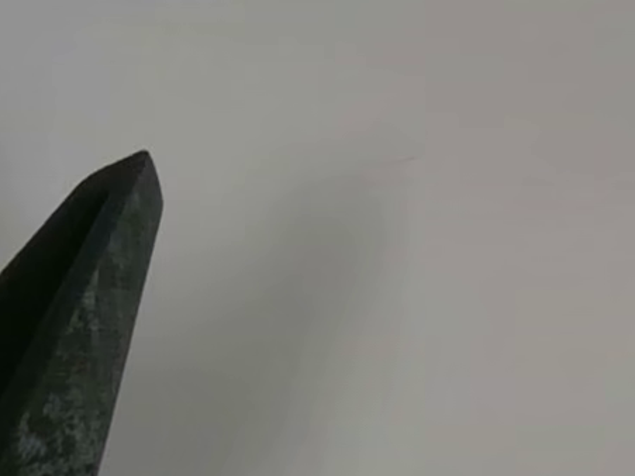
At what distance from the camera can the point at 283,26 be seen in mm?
269

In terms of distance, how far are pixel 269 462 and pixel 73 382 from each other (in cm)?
14.8

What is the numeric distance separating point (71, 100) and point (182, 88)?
31mm

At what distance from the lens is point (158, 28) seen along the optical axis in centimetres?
27.1

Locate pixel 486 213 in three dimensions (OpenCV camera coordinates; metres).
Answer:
(0.048, -0.007, 0.252)

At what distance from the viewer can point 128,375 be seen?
245 mm

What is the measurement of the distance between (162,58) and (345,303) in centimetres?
8.9

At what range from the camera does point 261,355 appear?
0.244m

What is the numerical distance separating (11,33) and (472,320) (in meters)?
0.156

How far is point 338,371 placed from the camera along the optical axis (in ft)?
0.795

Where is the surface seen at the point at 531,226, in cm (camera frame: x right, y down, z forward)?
(6.1, -0.3, 25.0)

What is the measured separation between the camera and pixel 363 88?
263 millimetres

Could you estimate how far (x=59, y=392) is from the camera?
0.301ft

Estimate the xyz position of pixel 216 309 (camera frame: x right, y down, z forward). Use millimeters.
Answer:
(-26, 19, 248)

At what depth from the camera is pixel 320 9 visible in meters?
0.270

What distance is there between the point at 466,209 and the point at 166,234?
8.3 centimetres

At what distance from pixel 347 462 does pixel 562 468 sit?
0.056 metres

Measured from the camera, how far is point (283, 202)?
25.5 cm
